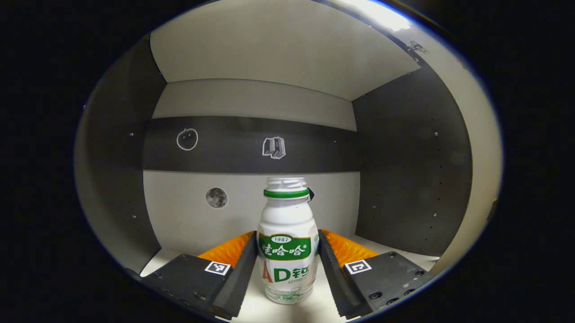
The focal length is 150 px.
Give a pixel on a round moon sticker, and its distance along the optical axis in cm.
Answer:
(216, 198), 22.6 cm

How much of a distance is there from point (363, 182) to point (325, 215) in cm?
13.9

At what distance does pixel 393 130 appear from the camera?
24.2 cm

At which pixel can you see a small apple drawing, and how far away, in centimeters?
(187, 139), 21.2 centimeters

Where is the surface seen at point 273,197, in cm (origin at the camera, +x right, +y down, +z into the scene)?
(-1.0, 2.9, 10.7)

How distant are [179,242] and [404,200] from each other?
0.47 metres

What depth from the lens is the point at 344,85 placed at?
0.29m

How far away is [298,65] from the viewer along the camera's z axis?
0.730 feet

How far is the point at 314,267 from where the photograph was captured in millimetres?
108

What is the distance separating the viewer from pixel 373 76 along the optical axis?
0.736 feet

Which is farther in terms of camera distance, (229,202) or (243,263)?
(229,202)

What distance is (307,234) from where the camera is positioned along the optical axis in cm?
10.2

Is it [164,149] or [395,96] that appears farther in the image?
[395,96]

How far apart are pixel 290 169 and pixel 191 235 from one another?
251 millimetres

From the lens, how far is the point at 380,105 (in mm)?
266

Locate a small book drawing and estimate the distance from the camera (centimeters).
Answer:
(273, 148), 26.3 centimeters

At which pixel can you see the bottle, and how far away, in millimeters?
(286, 244), 97 millimeters

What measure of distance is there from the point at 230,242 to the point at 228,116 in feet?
0.76

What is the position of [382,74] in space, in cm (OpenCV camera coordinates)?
(21.3, -22.7, 20.6)

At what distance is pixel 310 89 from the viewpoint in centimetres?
31.3

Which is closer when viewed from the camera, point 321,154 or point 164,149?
point 164,149
